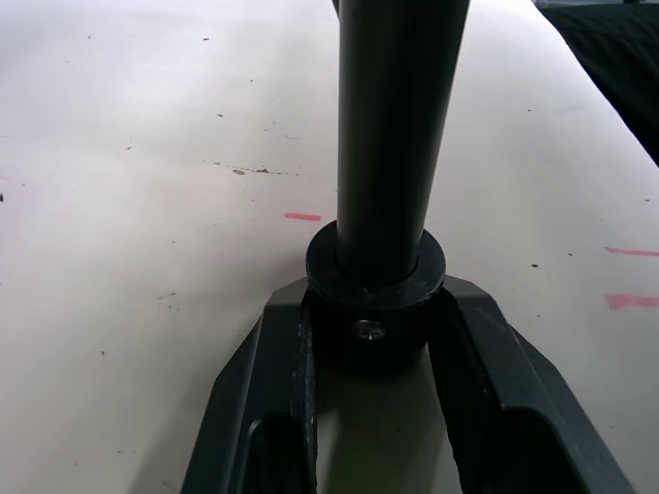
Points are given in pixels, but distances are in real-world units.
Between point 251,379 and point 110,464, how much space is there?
0.045 m

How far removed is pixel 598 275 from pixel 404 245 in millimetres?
83

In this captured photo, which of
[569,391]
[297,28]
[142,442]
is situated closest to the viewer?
[569,391]

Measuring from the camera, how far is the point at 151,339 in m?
0.100

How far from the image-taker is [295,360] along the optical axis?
0.064 meters

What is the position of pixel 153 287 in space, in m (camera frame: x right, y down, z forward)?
(-0.048, 0.011, 0.110)

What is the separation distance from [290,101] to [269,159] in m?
0.042

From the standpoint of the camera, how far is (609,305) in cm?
11.2

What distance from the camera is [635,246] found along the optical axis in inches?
5.05

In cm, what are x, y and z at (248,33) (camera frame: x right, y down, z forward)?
(-4.7, -12.1, 22.7)

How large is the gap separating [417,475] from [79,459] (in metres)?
0.069

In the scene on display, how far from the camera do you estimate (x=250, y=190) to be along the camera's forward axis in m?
0.139

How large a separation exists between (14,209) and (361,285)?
12.4 cm

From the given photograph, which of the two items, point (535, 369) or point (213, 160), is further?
point (213, 160)

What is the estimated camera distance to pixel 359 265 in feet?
0.243

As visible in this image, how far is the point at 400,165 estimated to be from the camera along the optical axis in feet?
0.201

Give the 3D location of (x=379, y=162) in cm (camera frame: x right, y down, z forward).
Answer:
(0.7, -1.3, 6.1)

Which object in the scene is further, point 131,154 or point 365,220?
point 131,154

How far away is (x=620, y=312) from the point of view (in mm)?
111

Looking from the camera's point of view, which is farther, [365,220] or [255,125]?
[255,125]

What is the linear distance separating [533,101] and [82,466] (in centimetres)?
21.4

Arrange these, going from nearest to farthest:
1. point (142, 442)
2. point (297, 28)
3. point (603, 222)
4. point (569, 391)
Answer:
point (569, 391) < point (142, 442) < point (603, 222) < point (297, 28)

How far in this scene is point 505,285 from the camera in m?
0.116
